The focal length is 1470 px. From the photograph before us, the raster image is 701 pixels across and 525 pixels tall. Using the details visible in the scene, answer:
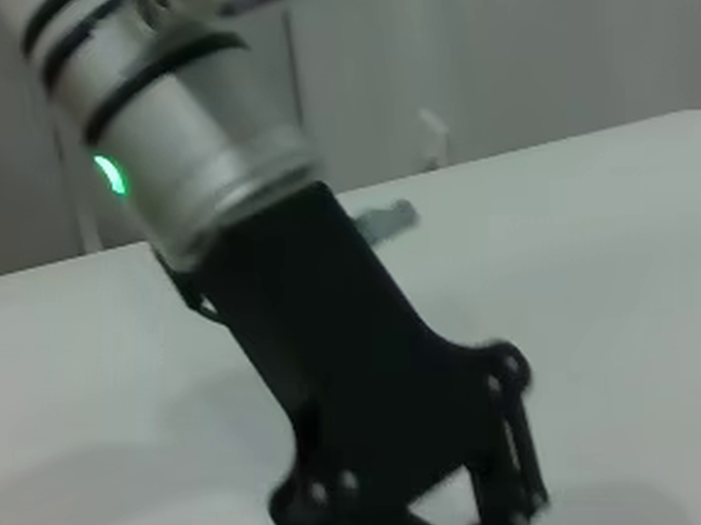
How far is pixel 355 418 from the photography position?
1.262 feet

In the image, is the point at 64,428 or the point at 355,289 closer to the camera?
the point at 355,289

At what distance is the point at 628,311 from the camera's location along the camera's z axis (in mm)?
660

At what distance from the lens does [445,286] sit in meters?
0.69

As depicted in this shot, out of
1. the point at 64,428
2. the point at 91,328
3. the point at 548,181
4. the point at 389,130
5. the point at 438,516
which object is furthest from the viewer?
the point at 389,130

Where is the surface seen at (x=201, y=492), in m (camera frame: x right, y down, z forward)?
(-0.057, 0.088, 0.566)

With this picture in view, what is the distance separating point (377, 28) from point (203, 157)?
1304 millimetres

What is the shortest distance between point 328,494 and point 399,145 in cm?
130.1

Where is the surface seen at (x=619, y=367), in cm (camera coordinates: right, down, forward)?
(11.2, 4.4, 62.0)

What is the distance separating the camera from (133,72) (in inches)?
14.88

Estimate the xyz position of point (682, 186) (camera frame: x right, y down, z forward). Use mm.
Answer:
(172, -39, 767)

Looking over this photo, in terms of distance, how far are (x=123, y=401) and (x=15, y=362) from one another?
0.223 feet

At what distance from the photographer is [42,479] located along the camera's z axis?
58.4 centimetres

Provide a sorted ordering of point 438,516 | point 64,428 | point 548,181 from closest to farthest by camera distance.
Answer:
point 438,516 < point 64,428 < point 548,181

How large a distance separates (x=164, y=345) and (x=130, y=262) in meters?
0.09

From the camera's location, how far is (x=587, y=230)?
2.402 feet

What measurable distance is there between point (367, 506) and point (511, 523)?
0.149ft

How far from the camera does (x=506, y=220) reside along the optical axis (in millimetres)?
751

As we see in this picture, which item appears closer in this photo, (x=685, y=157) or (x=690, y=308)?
(x=690, y=308)

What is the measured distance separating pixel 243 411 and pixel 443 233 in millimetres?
176

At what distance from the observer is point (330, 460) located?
15.12 inches

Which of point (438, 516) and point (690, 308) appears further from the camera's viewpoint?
point (690, 308)

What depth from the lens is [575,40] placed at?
125.9cm
